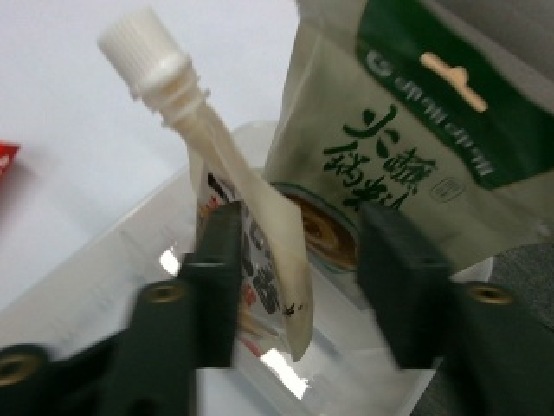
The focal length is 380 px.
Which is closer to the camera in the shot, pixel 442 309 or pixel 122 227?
pixel 442 309

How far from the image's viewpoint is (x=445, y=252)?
0.17 meters

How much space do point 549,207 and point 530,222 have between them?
0.01 metres

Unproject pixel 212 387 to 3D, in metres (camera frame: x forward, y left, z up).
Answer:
(0.207, 0.036, -0.099)

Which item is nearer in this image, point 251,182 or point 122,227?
point 251,182

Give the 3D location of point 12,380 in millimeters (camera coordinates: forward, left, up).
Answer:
(52, 37, -24)

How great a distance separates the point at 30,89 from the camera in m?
0.26

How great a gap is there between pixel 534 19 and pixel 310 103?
1.71 metres

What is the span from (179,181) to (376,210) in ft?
0.58

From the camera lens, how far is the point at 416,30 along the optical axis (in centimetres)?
10.8

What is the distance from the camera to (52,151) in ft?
0.81

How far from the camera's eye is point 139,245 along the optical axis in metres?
0.23

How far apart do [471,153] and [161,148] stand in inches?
7.85

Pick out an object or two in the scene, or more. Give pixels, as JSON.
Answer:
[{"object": "spouted pouch", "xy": [250, 215]}]

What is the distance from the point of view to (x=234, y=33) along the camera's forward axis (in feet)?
1.04

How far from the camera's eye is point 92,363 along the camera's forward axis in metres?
0.06

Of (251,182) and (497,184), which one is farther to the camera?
(497,184)

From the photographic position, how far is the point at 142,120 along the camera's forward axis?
26.9 cm
